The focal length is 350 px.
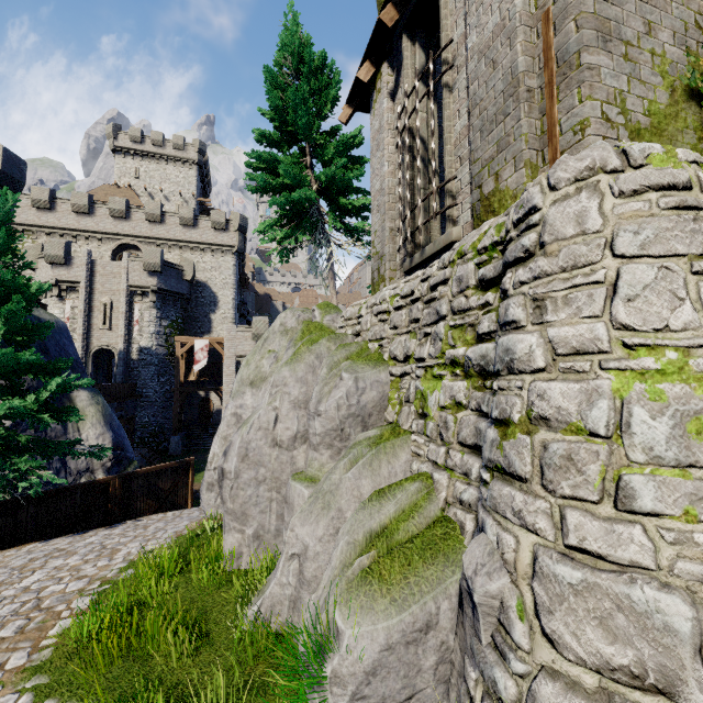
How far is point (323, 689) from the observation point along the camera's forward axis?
286 cm

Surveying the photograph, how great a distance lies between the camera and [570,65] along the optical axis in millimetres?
3598

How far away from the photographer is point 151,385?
30.4 meters

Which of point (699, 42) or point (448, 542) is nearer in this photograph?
point (448, 542)

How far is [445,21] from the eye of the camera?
5.77 m

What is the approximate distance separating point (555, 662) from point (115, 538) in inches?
398

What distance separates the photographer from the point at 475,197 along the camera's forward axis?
4.72 meters

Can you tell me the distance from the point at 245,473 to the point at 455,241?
521 cm

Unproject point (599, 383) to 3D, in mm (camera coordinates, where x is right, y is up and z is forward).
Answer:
(1532, -200, 2174)

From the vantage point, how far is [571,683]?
183 cm

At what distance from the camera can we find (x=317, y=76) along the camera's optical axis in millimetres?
13336

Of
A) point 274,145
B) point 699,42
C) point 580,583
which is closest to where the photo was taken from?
point 580,583

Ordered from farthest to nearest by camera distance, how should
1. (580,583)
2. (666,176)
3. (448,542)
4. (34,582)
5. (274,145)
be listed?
(274,145), (34,582), (448,542), (666,176), (580,583)

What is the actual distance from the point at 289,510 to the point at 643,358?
4.88 meters

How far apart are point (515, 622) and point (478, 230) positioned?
3924 millimetres

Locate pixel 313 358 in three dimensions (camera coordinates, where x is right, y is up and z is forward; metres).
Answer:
(-0.77, -0.14, 7.12)

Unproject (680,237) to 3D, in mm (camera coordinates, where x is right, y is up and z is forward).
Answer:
(2142, 740, 2289)

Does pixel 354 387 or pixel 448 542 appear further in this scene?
pixel 354 387

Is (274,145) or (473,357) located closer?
(473,357)

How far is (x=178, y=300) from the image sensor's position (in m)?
33.1

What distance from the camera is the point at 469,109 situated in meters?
4.88

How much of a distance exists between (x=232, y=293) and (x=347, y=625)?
121 ft

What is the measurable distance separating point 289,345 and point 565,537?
8577mm
